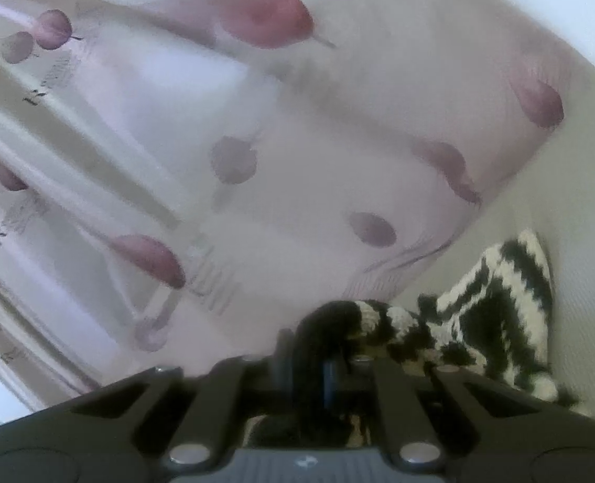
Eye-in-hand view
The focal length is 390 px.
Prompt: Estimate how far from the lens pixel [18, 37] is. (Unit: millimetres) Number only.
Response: 565

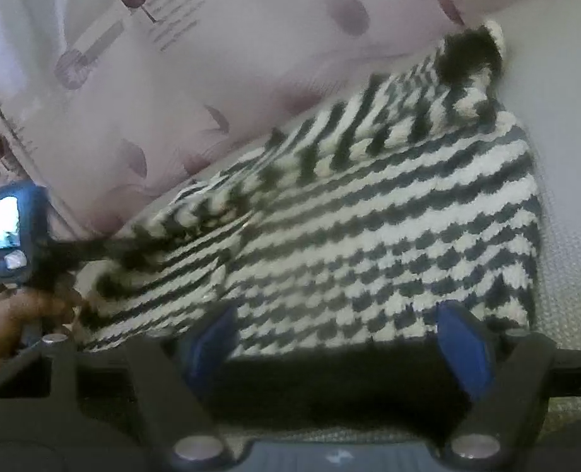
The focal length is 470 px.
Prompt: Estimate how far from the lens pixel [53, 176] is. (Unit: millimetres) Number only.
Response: 930

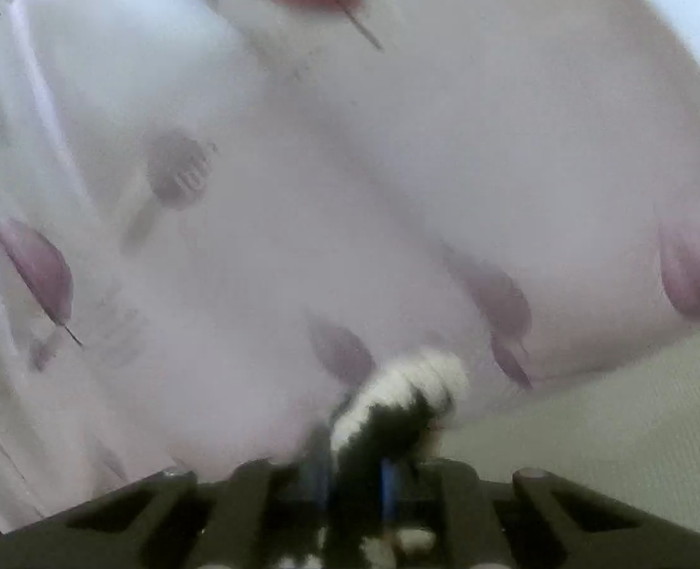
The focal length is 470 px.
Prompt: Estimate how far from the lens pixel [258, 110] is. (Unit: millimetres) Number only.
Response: 352

